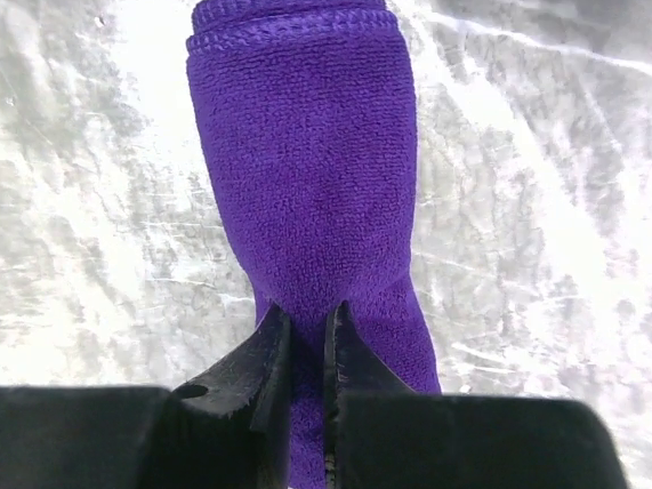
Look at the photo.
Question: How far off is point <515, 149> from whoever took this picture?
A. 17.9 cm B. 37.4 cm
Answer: A. 17.9 cm

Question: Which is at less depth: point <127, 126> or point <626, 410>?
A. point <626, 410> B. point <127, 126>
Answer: B. point <127, 126>

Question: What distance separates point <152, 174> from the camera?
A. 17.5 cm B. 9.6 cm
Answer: A. 17.5 cm

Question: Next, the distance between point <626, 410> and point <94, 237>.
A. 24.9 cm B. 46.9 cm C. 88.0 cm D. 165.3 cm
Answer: A. 24.9 cm

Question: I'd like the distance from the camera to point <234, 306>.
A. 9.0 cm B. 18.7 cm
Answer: B. 18.7 cm

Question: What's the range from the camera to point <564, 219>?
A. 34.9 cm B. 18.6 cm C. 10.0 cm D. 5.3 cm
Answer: B. 18.6 cm

